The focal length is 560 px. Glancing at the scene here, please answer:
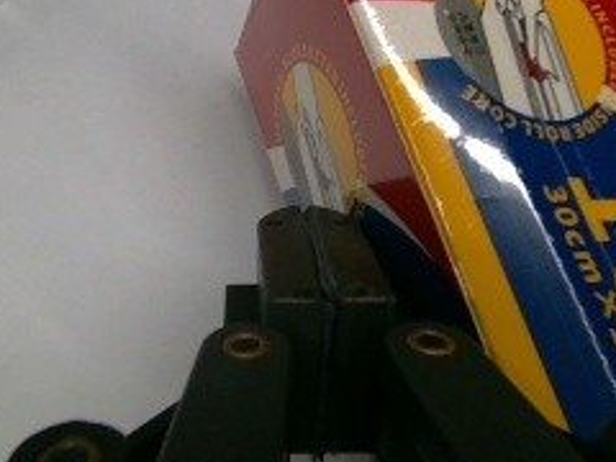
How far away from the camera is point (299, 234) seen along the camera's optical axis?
0.093 m

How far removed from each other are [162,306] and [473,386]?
0.083 meters

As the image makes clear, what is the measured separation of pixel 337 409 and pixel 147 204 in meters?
0.075

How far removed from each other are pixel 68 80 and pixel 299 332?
0.099 meters

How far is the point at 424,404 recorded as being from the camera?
61 mm

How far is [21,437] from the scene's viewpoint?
4.67 inches

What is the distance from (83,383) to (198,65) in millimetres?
83

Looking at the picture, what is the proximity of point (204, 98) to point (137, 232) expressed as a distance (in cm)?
3.8

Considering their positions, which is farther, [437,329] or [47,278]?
[47,278]

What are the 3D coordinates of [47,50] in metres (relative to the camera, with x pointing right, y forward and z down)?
(-0.067, 0.136, -0.047)

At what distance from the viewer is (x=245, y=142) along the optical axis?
13.9 centimetres

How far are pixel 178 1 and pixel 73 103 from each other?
0.129 feet

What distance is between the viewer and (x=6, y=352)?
12.1 centimetres

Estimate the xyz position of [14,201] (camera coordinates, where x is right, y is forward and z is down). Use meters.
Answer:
(-0.071, 0.128, -0.007)

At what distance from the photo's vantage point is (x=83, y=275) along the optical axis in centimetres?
12.7

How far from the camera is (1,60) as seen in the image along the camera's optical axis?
134mm

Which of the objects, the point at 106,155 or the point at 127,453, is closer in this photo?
the point at 127,453

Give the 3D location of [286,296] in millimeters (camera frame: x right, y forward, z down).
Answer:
(-3, 76, 9)

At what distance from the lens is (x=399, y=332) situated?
0.237 ft

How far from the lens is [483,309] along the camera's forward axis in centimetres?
6.9

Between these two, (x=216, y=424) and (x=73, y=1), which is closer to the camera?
(x=216, y=424)
